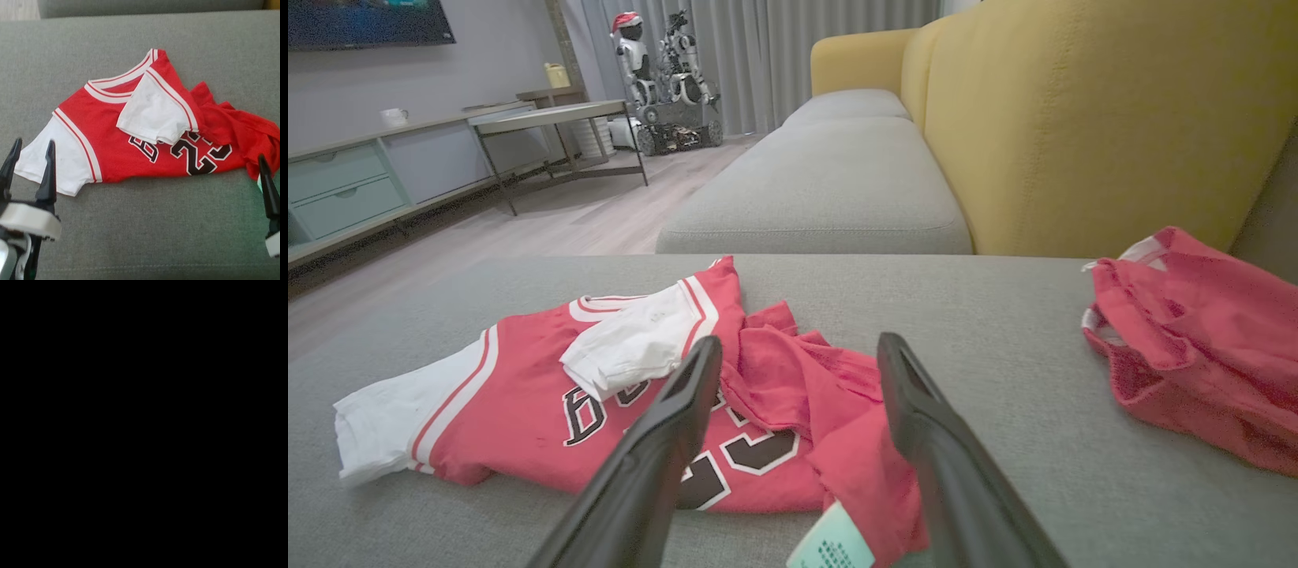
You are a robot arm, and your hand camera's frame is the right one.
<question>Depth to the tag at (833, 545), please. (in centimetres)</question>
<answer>13.9cm</answer>
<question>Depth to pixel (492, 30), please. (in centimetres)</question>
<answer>250.8cm</answer>
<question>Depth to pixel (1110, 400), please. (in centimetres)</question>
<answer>23.6cm</answer>
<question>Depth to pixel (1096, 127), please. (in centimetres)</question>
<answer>44.4cm</answer>
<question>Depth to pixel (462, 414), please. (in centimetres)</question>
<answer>25.3cm</answer>
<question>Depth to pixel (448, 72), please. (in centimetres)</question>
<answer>224.7cm</answer>
